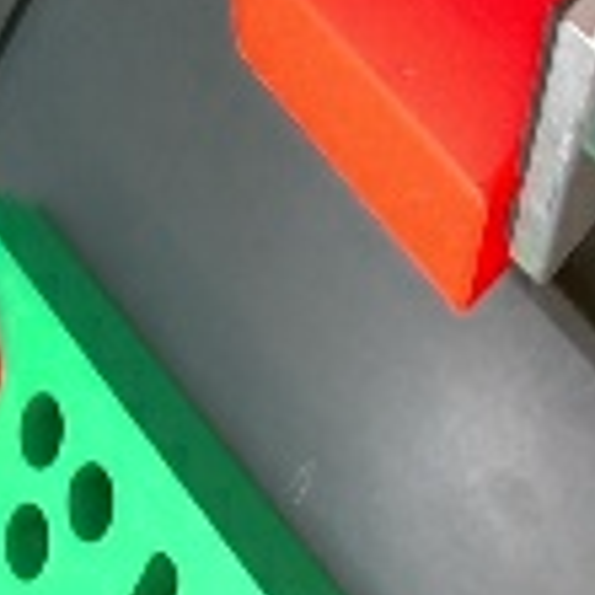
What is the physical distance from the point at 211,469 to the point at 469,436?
0.323 ft

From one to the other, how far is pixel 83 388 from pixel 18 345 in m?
0.035

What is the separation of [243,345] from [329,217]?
54mm

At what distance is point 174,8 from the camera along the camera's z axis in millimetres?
384

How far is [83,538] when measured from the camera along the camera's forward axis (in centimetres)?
32.1

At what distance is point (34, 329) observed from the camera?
338mm

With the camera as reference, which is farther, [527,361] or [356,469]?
[356,469]

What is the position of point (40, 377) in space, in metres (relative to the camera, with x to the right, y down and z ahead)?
(-0.100, 0.023, 0.334)

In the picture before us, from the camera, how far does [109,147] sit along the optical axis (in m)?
0.393

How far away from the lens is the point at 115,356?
0.345 meters

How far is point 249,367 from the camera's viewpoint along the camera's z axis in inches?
13.85

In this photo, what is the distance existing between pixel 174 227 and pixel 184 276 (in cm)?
1.7

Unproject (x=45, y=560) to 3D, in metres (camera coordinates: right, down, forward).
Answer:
(-0.102, 0.080, 0.353)

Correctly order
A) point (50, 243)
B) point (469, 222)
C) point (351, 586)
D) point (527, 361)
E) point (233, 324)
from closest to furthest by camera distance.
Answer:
point (469, 222) → point (527, 361) → point (351, 586) → point (233, 324) → point (50, 243)

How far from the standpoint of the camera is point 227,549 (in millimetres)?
292

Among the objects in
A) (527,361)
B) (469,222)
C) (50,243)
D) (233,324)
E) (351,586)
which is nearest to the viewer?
(469,222)

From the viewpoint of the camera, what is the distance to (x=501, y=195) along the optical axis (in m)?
0.131

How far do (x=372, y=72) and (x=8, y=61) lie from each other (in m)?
0.333

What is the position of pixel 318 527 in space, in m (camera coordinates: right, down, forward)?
(0.009, 0.067, 0.332)

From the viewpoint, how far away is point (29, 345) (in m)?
0.338

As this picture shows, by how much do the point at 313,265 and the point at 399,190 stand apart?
0.655 ft

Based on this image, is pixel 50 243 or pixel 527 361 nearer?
pixel 527 361

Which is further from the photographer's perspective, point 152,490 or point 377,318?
point 377,318
